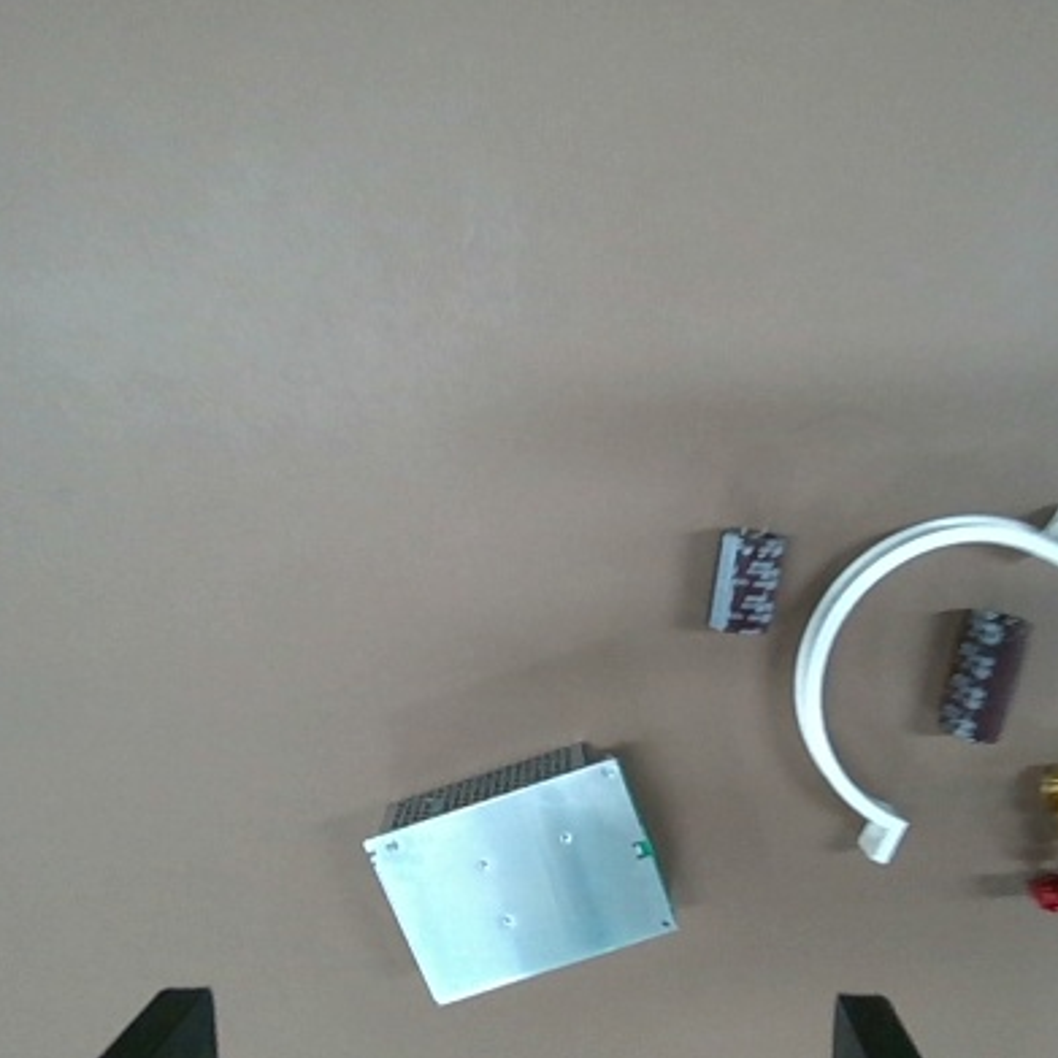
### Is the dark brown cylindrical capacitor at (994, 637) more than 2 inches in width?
No

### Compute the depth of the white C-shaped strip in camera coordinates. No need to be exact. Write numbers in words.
Nineteen inches

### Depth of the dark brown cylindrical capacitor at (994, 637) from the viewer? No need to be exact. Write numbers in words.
Twenty inches

